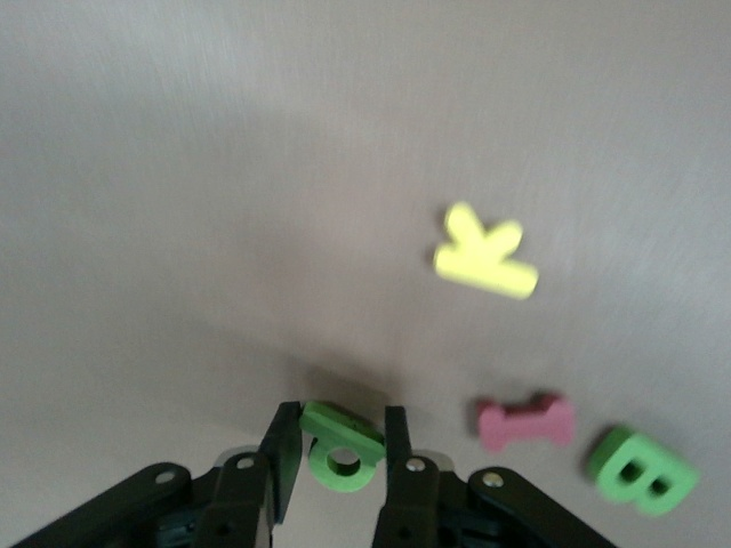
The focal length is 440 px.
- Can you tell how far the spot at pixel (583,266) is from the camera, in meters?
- 0.150m
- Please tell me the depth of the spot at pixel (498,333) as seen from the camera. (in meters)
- 0.155m
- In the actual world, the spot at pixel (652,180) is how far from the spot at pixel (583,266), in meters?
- 0.035m
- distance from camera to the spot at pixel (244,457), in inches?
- 4.7in
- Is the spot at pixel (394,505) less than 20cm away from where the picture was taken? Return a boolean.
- true
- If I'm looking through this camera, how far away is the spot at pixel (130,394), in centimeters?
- 16.4cm
